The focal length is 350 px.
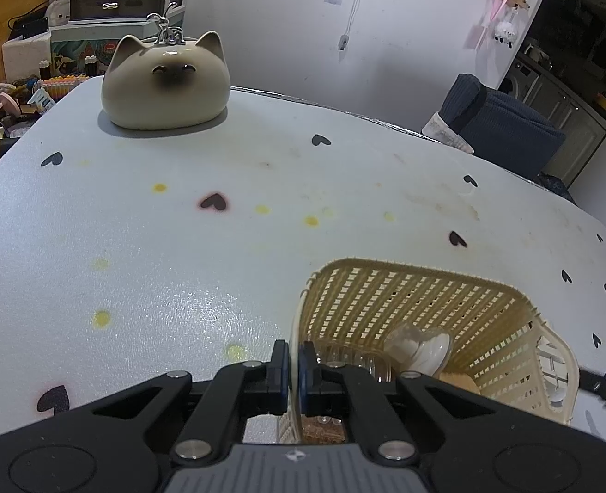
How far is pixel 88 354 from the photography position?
0.684ft

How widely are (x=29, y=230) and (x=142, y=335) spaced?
171mm

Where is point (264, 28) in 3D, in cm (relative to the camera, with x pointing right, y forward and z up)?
(-12.2, 98.1, 73.1)

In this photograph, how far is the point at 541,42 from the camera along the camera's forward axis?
7.188ft

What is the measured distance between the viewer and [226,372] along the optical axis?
9.6 centimetres

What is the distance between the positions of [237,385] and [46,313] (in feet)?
0.75

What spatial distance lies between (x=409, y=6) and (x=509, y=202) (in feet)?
2.61

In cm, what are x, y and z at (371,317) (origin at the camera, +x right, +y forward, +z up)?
(4.6, 22.3, -4.7)

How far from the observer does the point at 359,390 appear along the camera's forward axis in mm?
85

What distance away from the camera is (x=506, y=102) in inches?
27.35

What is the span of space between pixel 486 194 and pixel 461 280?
364mm

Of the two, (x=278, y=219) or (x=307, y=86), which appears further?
(x=307, y=86)

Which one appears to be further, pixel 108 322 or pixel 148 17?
pixel 148 17

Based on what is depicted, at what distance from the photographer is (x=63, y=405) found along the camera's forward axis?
0.18 metres

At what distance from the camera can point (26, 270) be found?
0.762ft

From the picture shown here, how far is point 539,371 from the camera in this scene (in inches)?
7.66

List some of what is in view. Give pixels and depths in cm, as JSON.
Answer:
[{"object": "table", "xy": [204, 255], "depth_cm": 29.4}]

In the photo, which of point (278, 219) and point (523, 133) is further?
point (523, 133)
